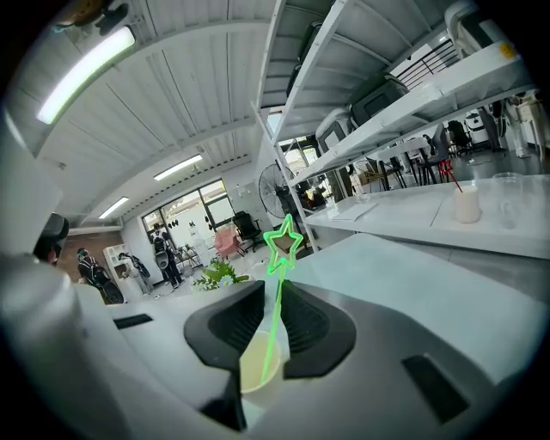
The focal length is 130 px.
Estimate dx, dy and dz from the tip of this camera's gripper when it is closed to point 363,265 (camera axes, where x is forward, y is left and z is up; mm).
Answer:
(194, -245, -76)

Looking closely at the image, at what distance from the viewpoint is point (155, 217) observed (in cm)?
355.3

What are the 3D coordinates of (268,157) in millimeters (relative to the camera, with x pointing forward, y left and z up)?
(4518, 242, 2199)

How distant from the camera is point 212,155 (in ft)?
10.736

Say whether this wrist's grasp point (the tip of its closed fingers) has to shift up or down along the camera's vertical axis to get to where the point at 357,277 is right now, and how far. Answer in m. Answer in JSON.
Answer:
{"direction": "down", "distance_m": 0.094}

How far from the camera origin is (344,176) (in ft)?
7.356

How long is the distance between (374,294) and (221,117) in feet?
10.189

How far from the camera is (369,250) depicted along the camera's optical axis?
13.36 inches

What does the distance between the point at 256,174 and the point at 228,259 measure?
9.650ft

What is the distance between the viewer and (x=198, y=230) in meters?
3.935

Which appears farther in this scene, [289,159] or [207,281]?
[289,159]

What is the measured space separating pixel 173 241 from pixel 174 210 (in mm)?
1020

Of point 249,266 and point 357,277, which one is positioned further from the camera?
point 249,266

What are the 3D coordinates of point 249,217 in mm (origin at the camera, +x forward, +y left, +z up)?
(3745, 745, -10)

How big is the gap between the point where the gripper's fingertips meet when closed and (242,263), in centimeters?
294.5

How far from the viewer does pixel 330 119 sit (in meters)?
0.614

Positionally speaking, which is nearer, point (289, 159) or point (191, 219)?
point (191, 219)

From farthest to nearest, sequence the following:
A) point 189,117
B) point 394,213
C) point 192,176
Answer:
point 192,176 > point 189,117 > point 394,213

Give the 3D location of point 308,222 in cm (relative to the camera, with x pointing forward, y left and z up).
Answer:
(114.2, -30.3, -4.2)

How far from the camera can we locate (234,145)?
332.3 centimetres

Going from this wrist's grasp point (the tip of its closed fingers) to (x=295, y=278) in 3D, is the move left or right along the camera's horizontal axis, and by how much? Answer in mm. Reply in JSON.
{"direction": "right", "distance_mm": 72}

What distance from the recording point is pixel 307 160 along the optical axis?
4937mm

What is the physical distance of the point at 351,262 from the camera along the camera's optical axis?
33.8 centimetres

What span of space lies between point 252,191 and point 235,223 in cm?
115.2

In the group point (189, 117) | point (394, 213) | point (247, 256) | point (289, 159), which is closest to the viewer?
point (394, 213)

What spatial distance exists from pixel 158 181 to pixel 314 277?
4560 millimetres

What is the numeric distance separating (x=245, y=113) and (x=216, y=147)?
125.4cm
